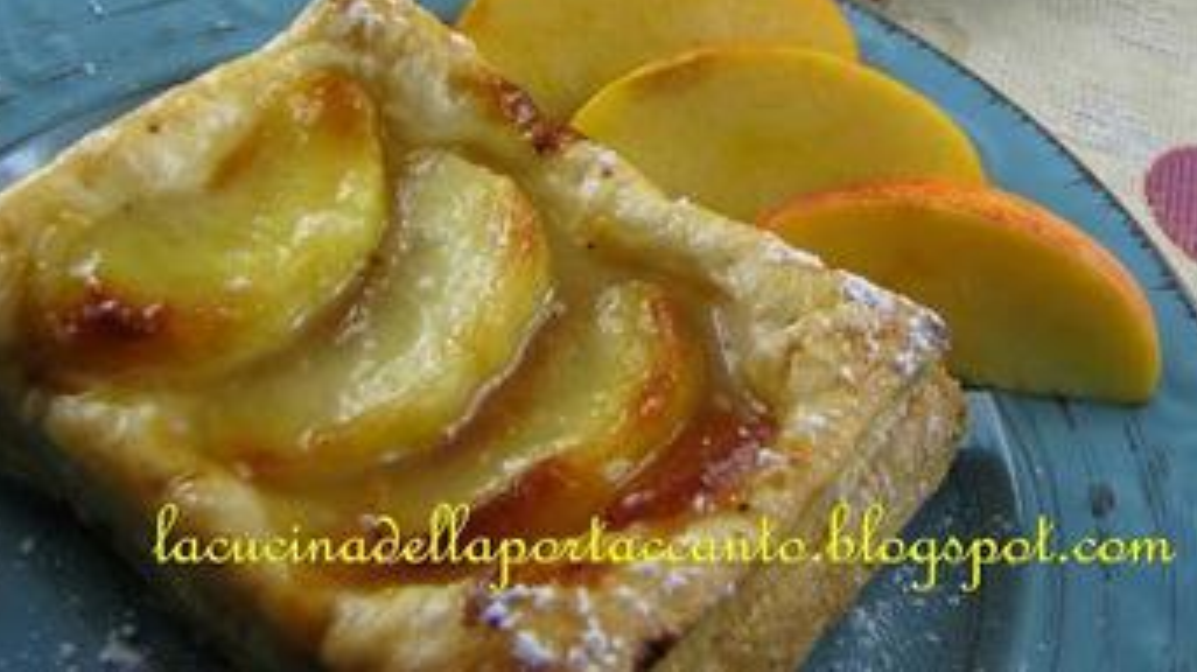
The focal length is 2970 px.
* **camera depth of the apple slice near (771, 127):** 485 millimetres.
* **the apple slice near (771, 127) real-world length:** 65 millimetres.
